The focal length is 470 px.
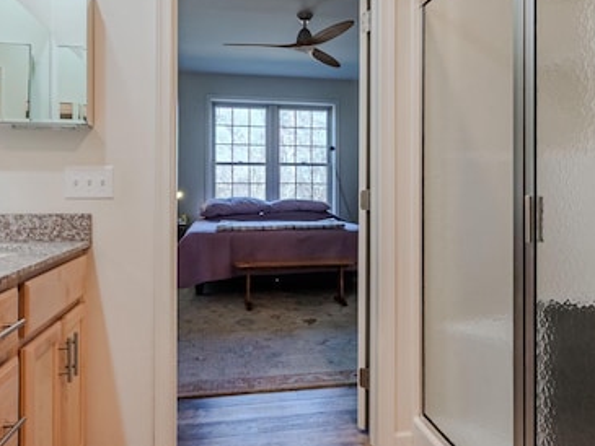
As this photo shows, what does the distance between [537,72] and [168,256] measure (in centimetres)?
132

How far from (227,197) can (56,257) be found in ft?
16.2

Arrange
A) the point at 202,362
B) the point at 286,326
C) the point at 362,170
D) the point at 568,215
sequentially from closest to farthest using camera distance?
the point at 568,215, the point at 362,170, the point at 202,362, the point at 286,326

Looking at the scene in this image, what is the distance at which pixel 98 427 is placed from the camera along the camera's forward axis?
1.73 meters

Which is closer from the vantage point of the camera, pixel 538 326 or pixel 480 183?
pixel 538 326

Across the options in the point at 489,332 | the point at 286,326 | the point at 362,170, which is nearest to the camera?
the point at 489,332

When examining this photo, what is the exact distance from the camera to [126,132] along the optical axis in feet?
5.65

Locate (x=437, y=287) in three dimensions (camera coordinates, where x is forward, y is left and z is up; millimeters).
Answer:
(1803, -532, -244)

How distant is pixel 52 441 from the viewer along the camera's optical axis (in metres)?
1.37

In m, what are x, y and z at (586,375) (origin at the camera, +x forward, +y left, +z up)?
(1.11, -0.67, -0.35)

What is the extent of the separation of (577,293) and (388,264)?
0.81 metres

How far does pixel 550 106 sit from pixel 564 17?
21 centimetres

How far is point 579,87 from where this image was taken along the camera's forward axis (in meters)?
1.12

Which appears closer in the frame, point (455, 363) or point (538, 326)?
point (538, 326)

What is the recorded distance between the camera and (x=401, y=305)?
1.91 m

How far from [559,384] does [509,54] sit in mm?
907

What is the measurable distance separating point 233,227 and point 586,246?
355 centimetres

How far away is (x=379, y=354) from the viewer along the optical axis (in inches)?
74.8

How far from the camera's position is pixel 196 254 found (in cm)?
427

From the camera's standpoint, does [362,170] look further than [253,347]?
No

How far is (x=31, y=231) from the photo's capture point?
167 cm

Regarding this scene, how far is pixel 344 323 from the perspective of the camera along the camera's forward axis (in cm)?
370

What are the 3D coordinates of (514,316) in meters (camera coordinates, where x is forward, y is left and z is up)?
(1.35, -0.61, -0.26)
